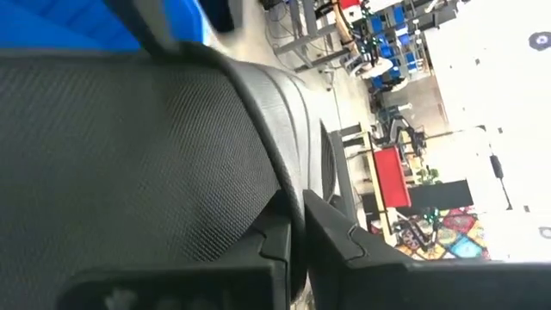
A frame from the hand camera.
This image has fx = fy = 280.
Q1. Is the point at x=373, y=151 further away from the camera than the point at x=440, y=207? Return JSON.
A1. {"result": false}

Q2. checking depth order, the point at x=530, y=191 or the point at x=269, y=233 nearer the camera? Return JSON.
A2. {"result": "point at x=269, y=233"}

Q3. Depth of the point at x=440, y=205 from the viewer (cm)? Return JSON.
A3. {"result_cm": 399}

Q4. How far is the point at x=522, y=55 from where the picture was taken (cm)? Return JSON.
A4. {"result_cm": 379}

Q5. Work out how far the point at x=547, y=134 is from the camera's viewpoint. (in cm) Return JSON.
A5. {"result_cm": 361}

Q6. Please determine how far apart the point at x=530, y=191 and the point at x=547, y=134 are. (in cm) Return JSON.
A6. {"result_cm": 77}

